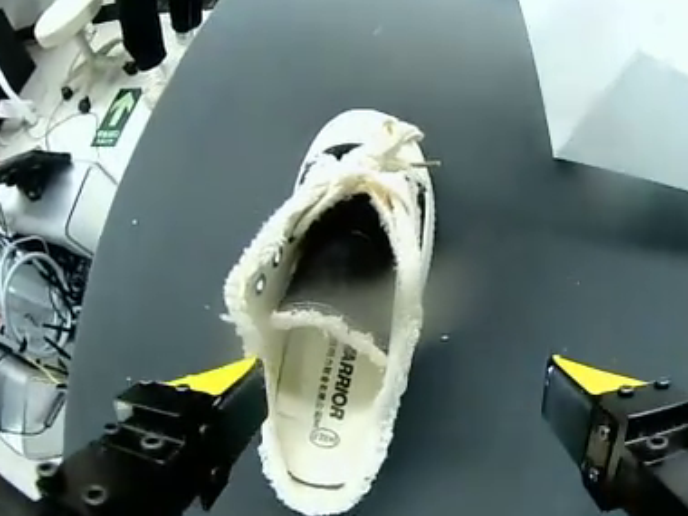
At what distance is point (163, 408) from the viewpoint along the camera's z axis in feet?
0.24

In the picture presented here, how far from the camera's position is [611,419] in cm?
5.8

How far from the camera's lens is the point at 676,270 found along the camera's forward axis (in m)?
0.26

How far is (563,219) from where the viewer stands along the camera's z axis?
0.28 m

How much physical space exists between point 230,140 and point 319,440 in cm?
24.3

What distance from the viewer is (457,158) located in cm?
29.8

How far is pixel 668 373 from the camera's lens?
23.0 cm

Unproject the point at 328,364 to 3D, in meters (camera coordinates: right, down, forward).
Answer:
(-0.010, 0.064, 0.222)

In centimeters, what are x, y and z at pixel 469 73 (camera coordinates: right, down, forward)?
(11.9, -18.3, 33.0)

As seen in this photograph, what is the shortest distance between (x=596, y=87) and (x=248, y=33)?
34.6 cm

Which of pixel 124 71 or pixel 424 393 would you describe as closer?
pixel 424 393

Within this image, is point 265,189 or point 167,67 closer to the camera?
point 265,189

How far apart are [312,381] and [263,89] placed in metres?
0.26

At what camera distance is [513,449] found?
22.4 centimetres

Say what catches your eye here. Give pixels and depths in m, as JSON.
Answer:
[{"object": "shoe", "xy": [337, 326], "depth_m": 0.175}]

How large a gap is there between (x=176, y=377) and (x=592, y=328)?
12.38 inches

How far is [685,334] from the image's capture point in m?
0.24

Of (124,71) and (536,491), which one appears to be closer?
(536,491)
